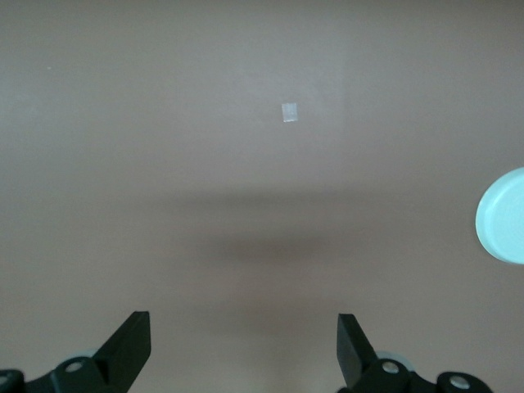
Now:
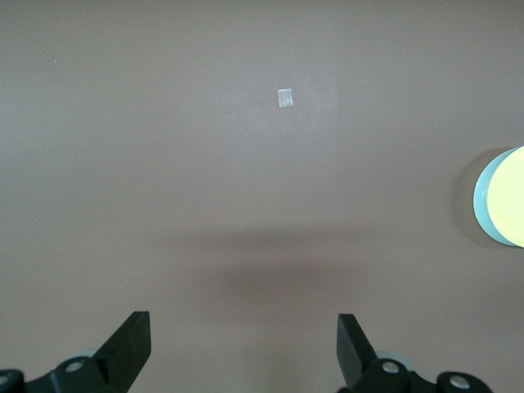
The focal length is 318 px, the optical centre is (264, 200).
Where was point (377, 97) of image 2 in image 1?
[384, 112]
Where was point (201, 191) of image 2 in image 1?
[203, 204]
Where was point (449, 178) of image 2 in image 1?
[452, 194]
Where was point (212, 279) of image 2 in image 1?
[214, 289]
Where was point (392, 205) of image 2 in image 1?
[394, 221]
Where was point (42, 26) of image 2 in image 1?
[35, 31]
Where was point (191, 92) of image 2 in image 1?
[192, 103]
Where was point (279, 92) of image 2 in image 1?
[284, 106]
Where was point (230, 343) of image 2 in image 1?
[232, 348]
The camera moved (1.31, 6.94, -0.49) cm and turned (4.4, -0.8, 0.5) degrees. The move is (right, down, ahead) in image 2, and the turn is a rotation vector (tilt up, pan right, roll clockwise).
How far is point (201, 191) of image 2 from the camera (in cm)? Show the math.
Match in image 1: (203, 204)
Lens distortion: small
Without the rotation = (203, 204) rotated by (-4.4, 0.8, -0.5) degrees = (208, 229)
Parallax in y = 229 - 191 = 38 px
Pixels from centre = 229 - 200 = 29 px
Depth = (focal length · move down - pixels from centre · move ahead) / parallax = (318 · 6.94 - 29 · (-0.49)) / 38 = (2206.92 - (-14.21)) / 38 = 2221.13 / 38 = 58.5 cm
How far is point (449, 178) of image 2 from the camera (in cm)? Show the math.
Match in image 1: (452, 194)
Lens distortion: small
Without the rotation = (452, 194) rotated by (-4.4, 0.8, -0.5) degrees = (458, 217)
Parallax in y = 217 - 178 = 39 px
Pixels from centre = 217 - 200 = 17 px
Depth = (focal length · move down - pixels from centre · move ahead) / parallax = (318 · 6.94 - 17 · (-0.49)) / 39 = (2206.92 - (-8.33)) / 39 = 2215.25 / 39 = 56.8 cm
